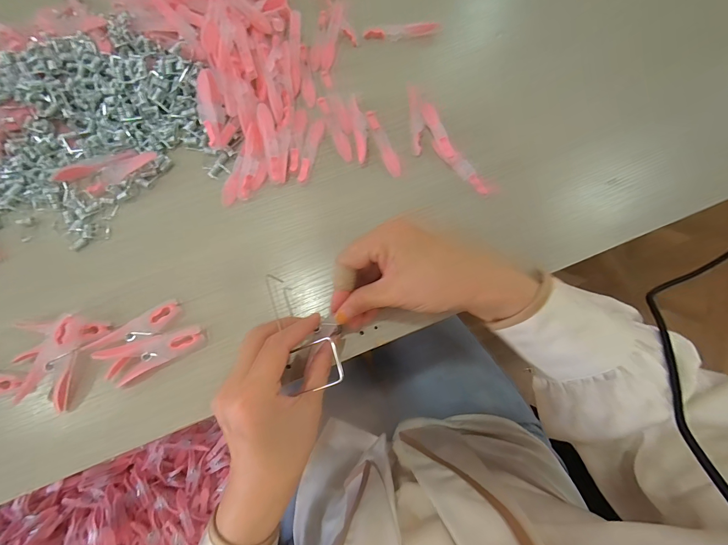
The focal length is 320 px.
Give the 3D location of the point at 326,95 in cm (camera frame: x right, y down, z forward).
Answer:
(-4.0, -19.1, 34.8)

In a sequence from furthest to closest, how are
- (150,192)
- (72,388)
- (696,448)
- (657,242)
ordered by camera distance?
(657,242) → (150,192) → (72,388) → (696,448)

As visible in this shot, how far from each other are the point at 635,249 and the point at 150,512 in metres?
1.44

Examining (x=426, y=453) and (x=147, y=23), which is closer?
(x=426, y=453)

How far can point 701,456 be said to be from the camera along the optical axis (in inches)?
7.28

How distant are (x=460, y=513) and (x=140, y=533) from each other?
66.3cm

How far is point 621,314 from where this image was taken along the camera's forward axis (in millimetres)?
255

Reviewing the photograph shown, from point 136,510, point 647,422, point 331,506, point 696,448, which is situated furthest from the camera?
point 136,510

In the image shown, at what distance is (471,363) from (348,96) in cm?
35.7

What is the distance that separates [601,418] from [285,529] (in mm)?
383

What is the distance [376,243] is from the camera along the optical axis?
0.757ft

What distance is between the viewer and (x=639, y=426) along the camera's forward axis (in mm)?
230

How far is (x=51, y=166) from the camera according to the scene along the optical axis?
32.5 centimetres

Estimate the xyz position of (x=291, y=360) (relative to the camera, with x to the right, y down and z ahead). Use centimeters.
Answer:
(-6.3, 7.6, 27.7)

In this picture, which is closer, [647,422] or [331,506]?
[647,422]

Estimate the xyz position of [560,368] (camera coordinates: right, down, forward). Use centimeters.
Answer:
(15.3, 7.5, 25.2)

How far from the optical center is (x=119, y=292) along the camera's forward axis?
303 millimetres

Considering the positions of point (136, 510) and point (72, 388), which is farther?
point (136, 510)

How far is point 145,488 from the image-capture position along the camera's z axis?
23.59 inches

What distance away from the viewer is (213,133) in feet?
1.02

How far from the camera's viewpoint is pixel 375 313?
0.27m

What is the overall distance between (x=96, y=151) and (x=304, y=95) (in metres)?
0.21

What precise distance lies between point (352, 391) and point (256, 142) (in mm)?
370
